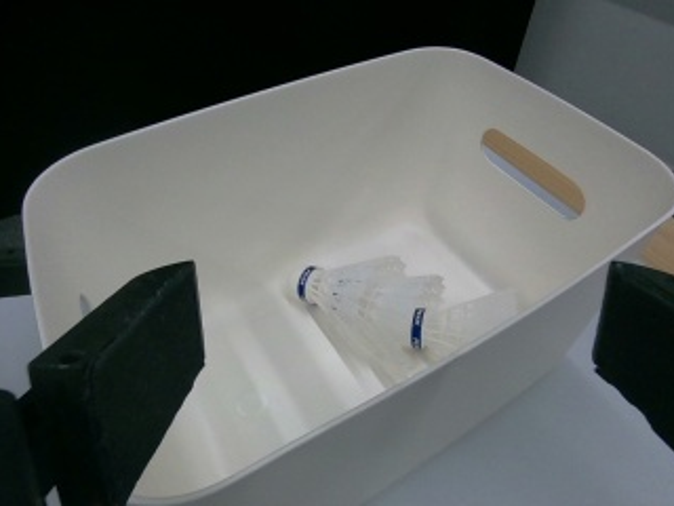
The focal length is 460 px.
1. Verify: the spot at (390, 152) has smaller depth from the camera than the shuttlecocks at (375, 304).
No.
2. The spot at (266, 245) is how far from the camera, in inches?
Approx. 12.8 inches.
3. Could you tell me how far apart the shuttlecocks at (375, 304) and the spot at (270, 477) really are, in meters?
Approx. 0.158 meters.
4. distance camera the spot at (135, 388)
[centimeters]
Approx. 6.9 centimeters.
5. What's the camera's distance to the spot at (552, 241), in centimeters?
Approx. 27.9 centimeters.
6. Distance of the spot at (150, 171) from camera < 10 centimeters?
No.
